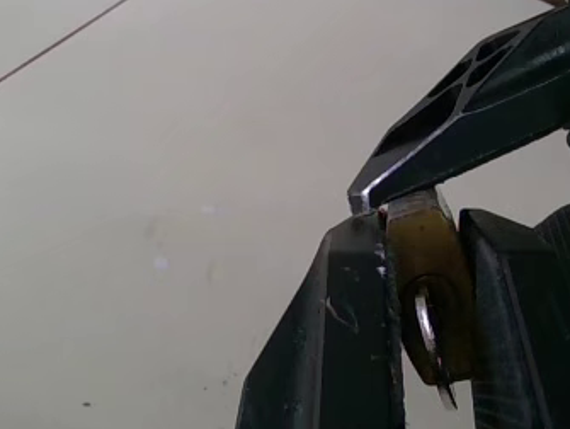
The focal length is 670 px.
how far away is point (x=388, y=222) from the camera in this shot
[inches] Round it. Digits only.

4

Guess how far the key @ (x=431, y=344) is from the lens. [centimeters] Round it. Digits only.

8

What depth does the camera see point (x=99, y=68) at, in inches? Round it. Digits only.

12

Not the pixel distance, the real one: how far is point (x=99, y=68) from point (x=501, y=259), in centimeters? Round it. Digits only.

26

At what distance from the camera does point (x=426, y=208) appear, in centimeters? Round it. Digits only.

9

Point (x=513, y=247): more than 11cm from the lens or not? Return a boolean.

false

